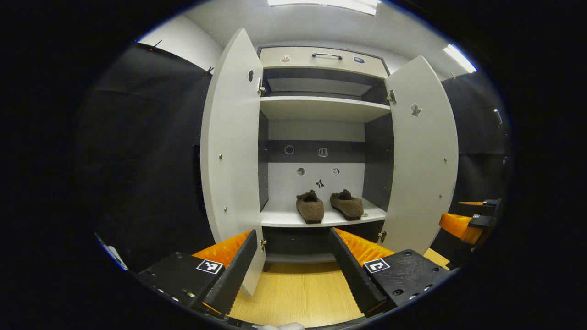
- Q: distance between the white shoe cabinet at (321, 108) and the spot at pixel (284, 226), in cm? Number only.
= 49
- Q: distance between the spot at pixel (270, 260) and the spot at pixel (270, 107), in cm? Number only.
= 65
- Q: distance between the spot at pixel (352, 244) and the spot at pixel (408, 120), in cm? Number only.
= 43
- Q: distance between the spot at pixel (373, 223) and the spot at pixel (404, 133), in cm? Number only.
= 43
